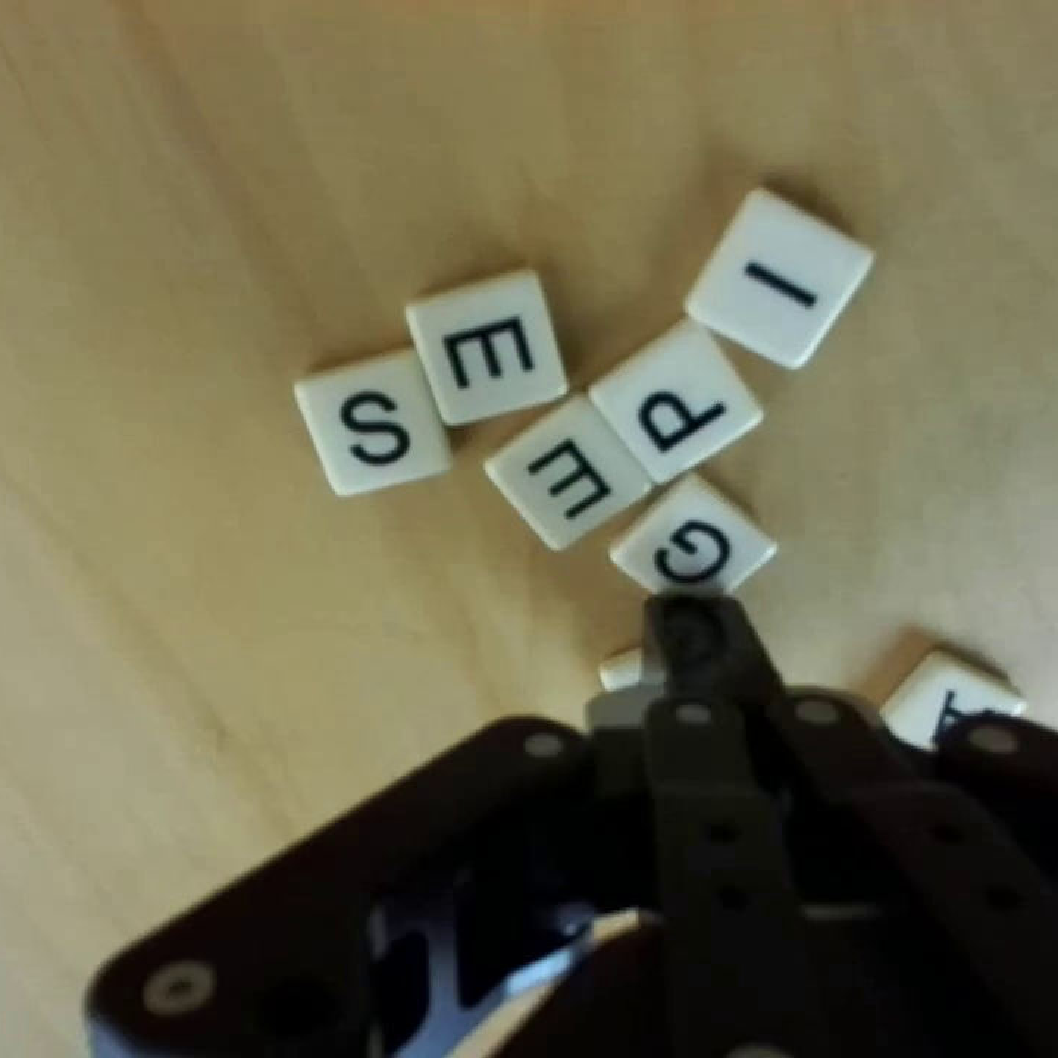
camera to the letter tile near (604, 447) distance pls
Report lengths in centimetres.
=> 15.6 centimetres.
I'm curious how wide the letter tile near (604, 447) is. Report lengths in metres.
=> 0.018 metres.
